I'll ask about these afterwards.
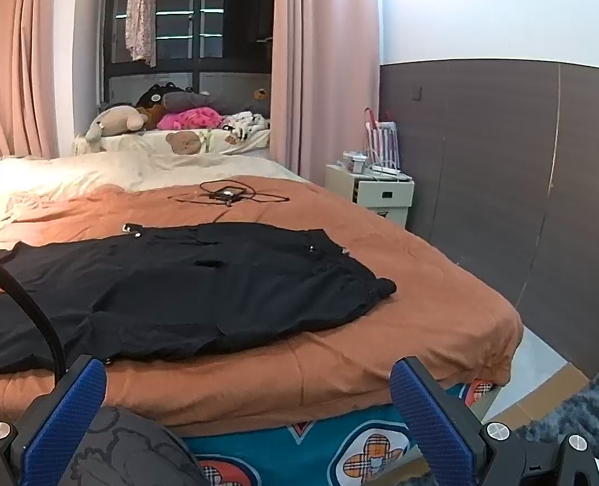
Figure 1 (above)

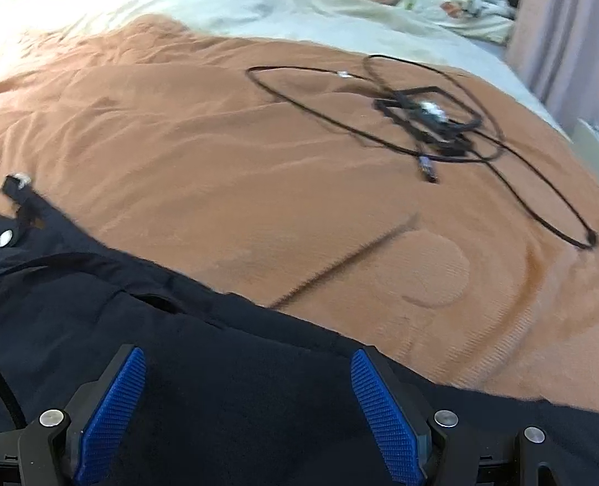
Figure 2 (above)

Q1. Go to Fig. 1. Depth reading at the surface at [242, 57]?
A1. 96.0 inches

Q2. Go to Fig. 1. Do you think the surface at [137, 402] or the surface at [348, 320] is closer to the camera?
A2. the surface at [137, 402]

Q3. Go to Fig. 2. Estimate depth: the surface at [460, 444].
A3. 2.6 inches

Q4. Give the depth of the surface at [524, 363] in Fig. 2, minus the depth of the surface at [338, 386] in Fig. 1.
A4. -5.0 inches

